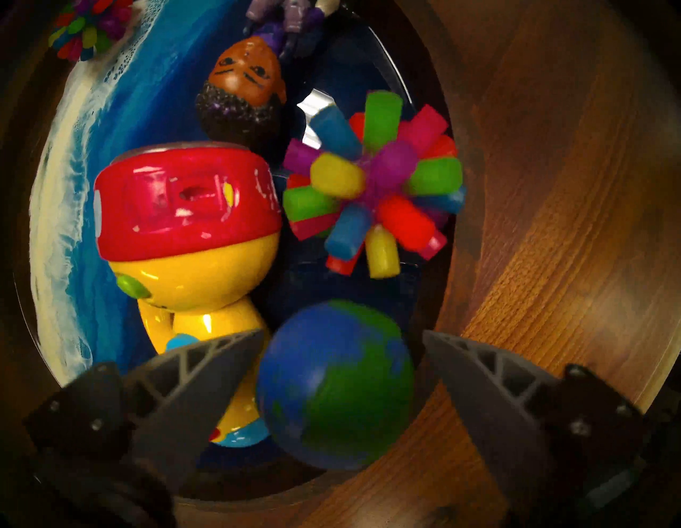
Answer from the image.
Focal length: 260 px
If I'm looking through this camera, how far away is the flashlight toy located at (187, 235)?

7.8 cm

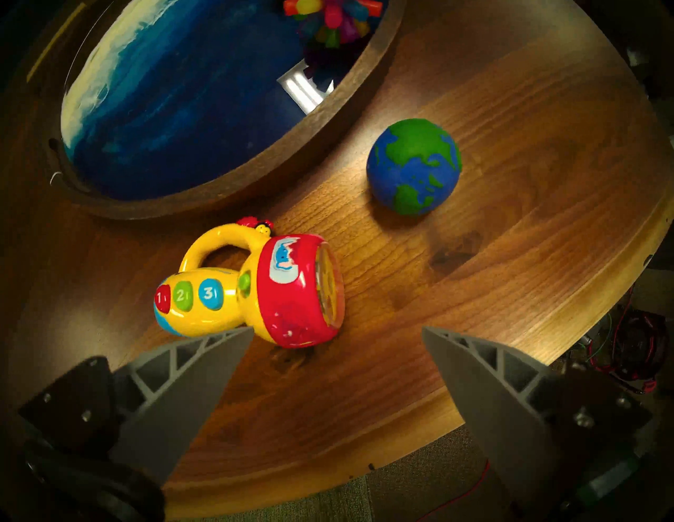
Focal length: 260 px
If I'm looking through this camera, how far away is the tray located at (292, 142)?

17.0 cm

